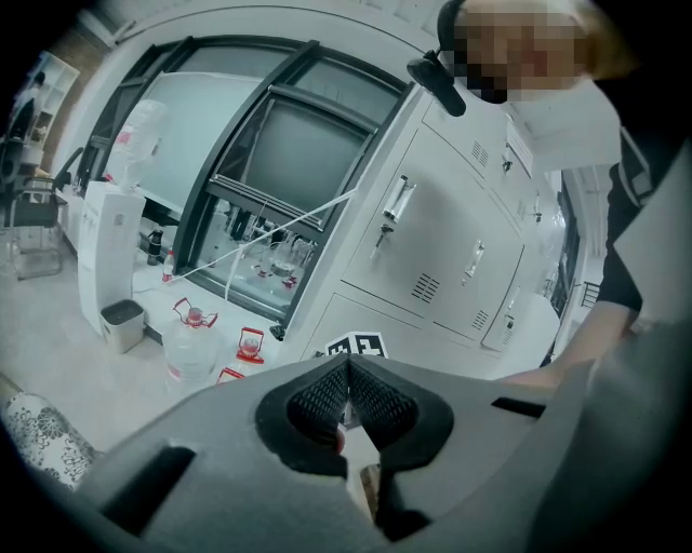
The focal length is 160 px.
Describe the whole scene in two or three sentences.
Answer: A wide fisheye view shows a bright indoor room with a bank of white metal lockers, dark-framed windows and a white water dispenser with a large bottle on top. More large water bottles with red handles stand near a small waste bin. A gripper fills the bottom of the frame, and a person with a blurred face is at the upper right.
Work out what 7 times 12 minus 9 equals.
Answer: 75
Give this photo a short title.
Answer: Gripper view of white lockers
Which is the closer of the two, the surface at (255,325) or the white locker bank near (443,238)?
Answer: Between the surface at (255,325) and the white locker bank near (443,238), the lens is nearest to the white locker bank near (443,238).
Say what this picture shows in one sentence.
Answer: It shows a fisheye view past a gripper's textured jaws toward white lockers, dark-framed windows and a water dispenser, with a person at the right.
